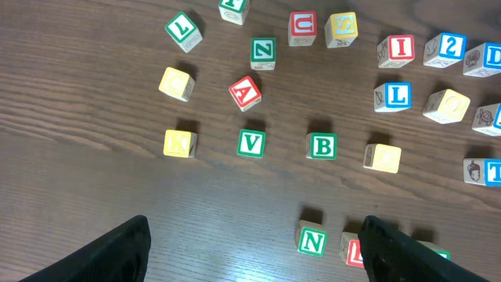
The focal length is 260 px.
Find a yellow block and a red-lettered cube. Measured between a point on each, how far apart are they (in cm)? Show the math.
Yellow block: pixel (176, 145), depth: about 29.8 cm
Red-lettered cube: pixel (244, 91), depth: about 29.8 cm
Gap in the image plane: about 10.2 cm
Depth gap = 29.8 - 29.8 = 0.0 cm
Straight-line distance = sqrt(gap in the image plane^2 + depth gap^2) = sqrt(10.2^2 + 0.0^2) = 10.2 cm
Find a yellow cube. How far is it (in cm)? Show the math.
Pixel: (381, 157)
Edges: (379, 170), (384, 145)
Span in the image = sqrt((384 - 379)^2 + (170 - 145)^2) = 25 px
Real span: about 2.9 cm
Distance from the camera = focal length * real span / span in the image = 260 * 2.9 / 25 = 30.2 cm
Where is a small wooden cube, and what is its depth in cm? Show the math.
Pixel: (446, 108)
Edges: (439, 122), (454, 90)
Span in the image = sqrt((454 - 439)^2 + (122 - 90)^2) = 35 px
Real span: about 4.1 cm
Distance from the camera = focal length * real span / span in the image = 260 * 4.1 / 35 = 30.5 cm
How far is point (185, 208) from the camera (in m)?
0.324
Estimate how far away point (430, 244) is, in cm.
31.3
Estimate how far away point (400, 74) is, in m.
0.325
